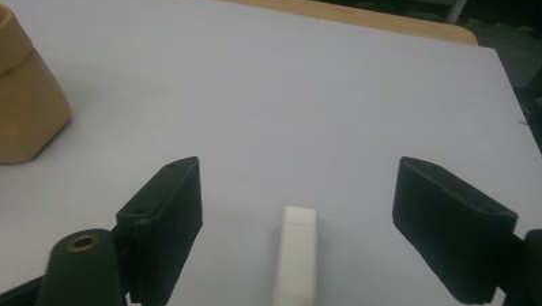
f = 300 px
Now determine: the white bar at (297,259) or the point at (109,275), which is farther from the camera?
the white bar at (297,259)

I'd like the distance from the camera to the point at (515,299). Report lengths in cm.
6.3 cm

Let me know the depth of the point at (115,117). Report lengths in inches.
8.9 in

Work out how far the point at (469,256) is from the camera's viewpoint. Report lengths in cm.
7.0 cm

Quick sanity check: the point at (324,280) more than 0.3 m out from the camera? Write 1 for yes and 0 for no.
0

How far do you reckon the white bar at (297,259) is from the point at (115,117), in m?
0.176 m

